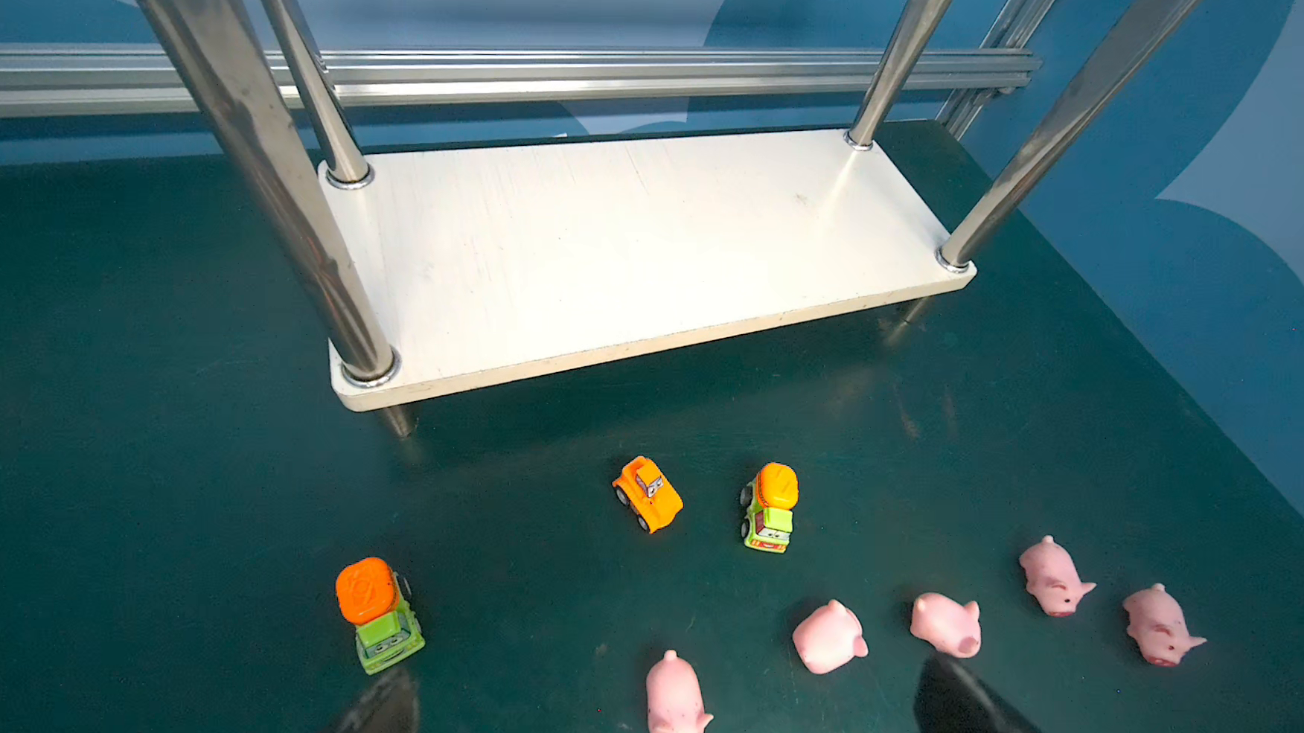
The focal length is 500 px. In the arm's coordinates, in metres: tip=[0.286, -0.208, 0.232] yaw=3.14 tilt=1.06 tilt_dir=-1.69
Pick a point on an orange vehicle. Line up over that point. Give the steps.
Orange vehicle: pixel (647, 495)
Going straight down, the gripper lands at: (578, 729)
Gap right in the image ≈ 0.033 m
Gap up in the image ≈ 0.117 m
Image right, in the arm's axes = (cos(yaw), sin(yaw)) = (cos(3.14), sin(3.14)) = (-1.000, 0.002)
Image up, in the arm's axes = (-sin(yaw), cos(yaw)) = (-0.002, -1.000)
Move = gap right · image right + gap up · image up = 0.033 · (-1.000, 0.002) + 0.117 · (-0.002, -1.000) = (-0.033, -0.117) m
Goal = tip + move = (0.286, -0.208) + (-0.033, -0.117) = (0.253, -0.325) m
Length of the move = √((-0.033)² + (-0.117)²) = 0.122 m
Already lined up (within 0.02 m)? 0.122 ≥ 0.02, so no
